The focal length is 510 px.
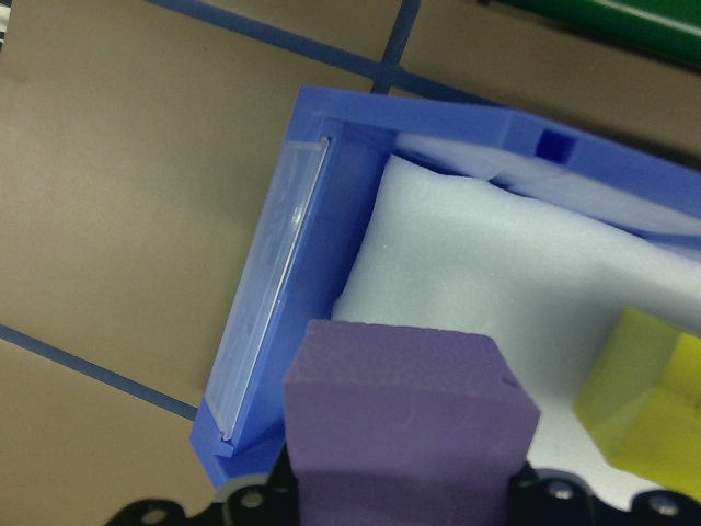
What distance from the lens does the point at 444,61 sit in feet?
0.911

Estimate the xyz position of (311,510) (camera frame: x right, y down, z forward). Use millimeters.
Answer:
(-10, 58, 119)

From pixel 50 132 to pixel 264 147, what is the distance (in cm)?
13.9

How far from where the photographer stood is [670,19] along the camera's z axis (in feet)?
0.653

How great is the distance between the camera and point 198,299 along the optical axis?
0.317m

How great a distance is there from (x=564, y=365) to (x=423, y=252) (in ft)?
0.304

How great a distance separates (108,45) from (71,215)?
107 millimetres

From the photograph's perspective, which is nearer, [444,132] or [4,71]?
[444,132]

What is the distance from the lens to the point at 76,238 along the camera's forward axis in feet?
1.063

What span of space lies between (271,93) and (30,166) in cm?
16.5

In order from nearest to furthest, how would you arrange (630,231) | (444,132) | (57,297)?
(444,132) < (630,231) < (57,297)

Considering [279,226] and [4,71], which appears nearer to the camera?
[279,226]

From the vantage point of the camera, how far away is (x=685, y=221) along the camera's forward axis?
0.161 meters

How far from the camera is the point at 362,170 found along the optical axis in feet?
0.812

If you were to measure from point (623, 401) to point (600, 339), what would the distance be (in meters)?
0.043

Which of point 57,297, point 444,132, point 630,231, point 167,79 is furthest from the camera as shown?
point 57,297

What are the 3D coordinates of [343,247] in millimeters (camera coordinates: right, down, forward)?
(-6, -9, 264)

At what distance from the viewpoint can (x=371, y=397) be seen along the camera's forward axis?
0.117 m

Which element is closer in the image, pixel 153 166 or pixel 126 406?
pixel 153 166

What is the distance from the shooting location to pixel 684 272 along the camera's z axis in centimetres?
24.5

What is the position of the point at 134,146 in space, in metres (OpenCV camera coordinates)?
(-0.135, -0.072, 0.310)

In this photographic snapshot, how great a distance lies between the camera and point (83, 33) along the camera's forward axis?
1.002 ft

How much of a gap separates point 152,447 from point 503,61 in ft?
1.053
